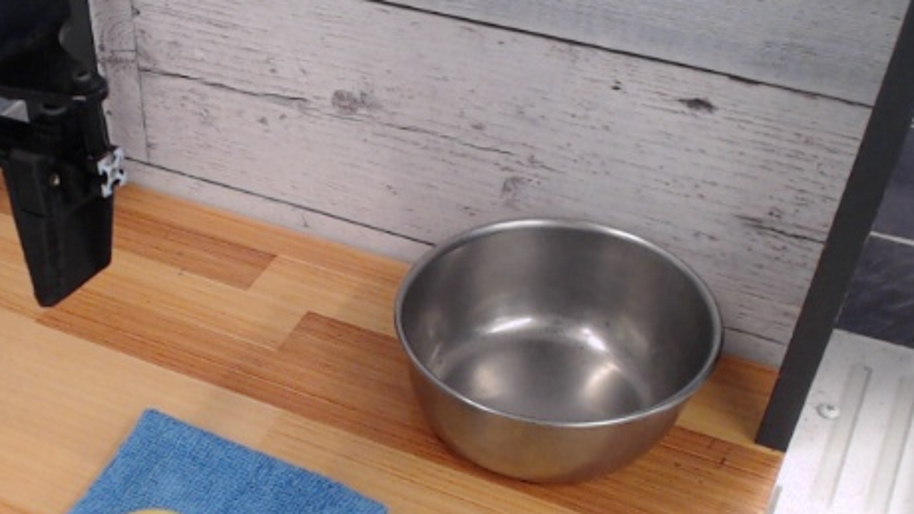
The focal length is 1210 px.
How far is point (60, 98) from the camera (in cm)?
30.0
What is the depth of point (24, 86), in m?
0.304
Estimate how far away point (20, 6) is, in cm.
31.9
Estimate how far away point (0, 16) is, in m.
0.314
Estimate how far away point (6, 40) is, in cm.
31.8
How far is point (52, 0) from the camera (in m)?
0.328
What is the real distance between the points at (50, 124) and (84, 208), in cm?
3.3
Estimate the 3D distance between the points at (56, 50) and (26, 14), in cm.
1.3
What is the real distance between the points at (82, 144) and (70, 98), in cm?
1.5
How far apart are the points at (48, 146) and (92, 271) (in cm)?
5.0
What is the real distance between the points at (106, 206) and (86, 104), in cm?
4.4
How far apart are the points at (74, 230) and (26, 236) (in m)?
0.016
